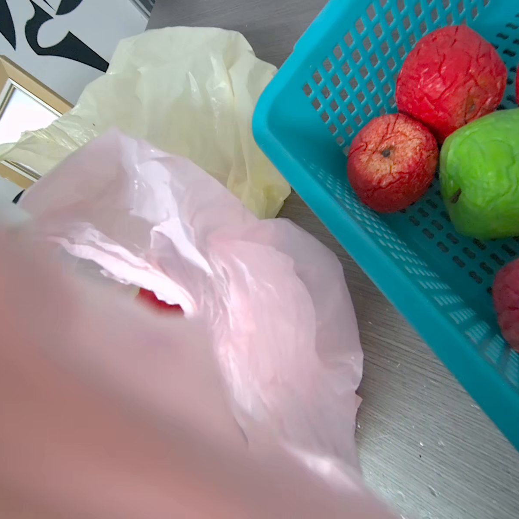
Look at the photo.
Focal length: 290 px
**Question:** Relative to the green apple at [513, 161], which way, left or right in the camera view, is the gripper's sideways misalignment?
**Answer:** left

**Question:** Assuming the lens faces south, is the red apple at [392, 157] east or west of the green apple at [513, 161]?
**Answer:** east

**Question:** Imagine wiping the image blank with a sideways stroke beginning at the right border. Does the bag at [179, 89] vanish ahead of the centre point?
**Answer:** no

